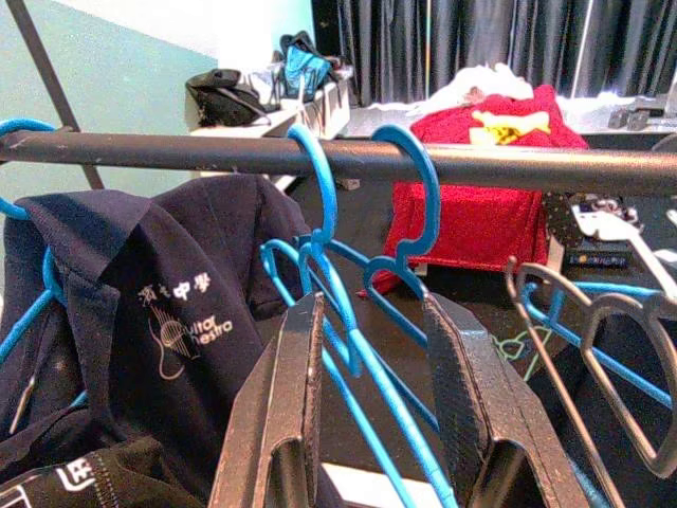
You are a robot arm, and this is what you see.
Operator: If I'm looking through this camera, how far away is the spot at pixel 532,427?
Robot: The distance from the camera to the spot at pixel 532,427 is 0.069 m.
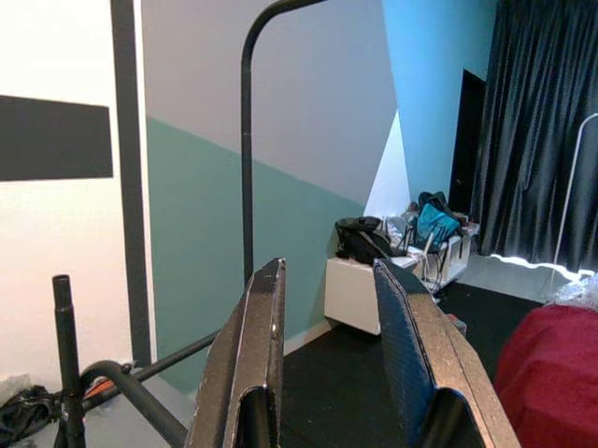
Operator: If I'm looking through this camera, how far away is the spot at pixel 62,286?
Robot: The distance from the camera to the spot at pixel 62,286 is 0.402 m.
